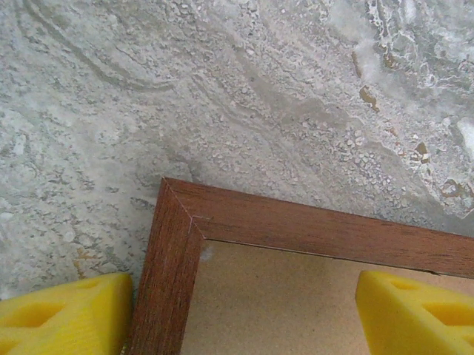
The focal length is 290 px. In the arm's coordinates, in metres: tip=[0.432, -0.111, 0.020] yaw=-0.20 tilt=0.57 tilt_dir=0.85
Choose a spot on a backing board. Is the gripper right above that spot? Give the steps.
Backing board: pixel (281, 296)
Spot straight below the gripper: (242, 285)
Offset right in the picture ≈ 0.014 m
Offset up in the picture ≈ -0.006 m
Picture right, in the arm's axes = (cos(yaw), sin(yaw)) = (cos(-0.20), sin(-0.20)) = (0.980, -0.199)
Picture up, in the arm's axes = (-sin(yaw), cos(yaw)) = (0.199, 0.980)
Move = offset right · picture right + offset up · picture up = 0.014 · (0.980, -0.199) + (-0.006) · (0.199, 0.980) = (0.013, -0.009) m
Target = tip + move = (0.432, -0.111) + (0.013, -0.009) = (0.445, -0.120) m
Distance to move = √(0.013² + (-0.009)²) = 0.016 m
Lined up (within 0.02 m)? 0.016 < 0.02, so yes
